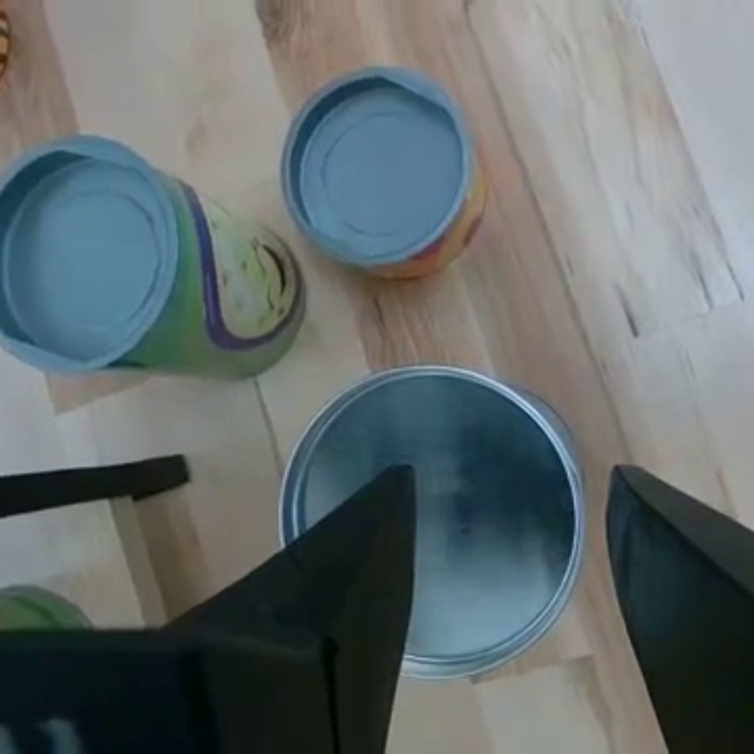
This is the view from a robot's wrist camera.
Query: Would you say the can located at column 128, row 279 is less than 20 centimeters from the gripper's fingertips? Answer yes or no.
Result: yes
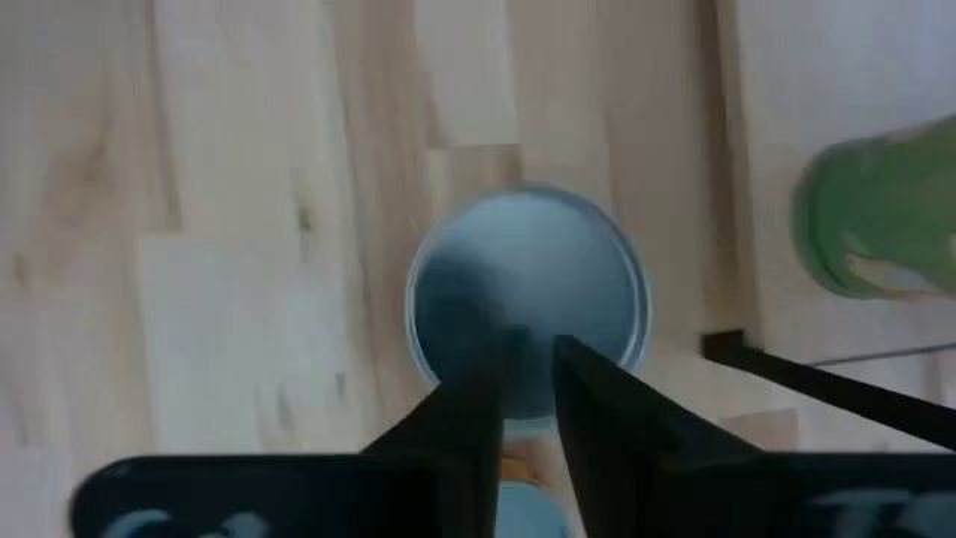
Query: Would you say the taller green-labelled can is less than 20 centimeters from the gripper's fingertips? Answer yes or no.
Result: yes
